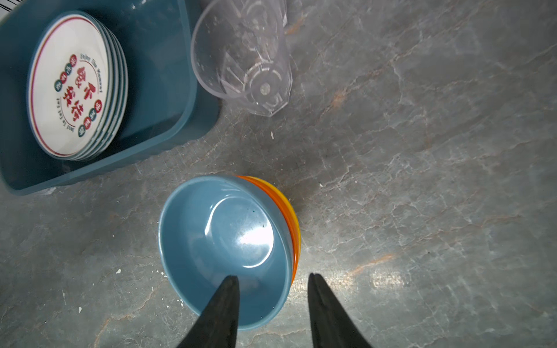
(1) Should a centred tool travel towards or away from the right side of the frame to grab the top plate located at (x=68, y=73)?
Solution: Away from
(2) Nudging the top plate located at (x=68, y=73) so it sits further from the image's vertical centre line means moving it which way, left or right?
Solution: Left
